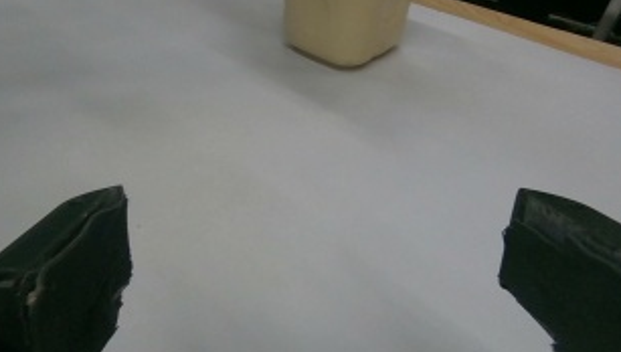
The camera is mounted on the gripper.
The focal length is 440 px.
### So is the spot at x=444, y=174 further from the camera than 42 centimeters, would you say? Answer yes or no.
no

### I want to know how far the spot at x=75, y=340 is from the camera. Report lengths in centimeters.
7

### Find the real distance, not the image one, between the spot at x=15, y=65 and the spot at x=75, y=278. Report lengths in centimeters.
35

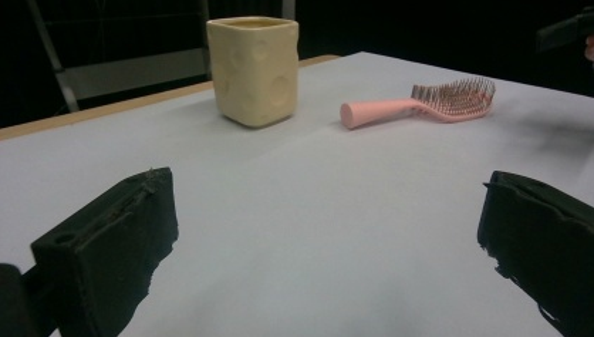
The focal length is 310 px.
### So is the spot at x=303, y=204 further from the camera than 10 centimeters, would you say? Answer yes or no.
yes

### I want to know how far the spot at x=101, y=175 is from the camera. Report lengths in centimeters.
28

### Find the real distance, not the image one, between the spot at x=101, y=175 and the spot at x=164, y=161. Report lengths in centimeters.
5

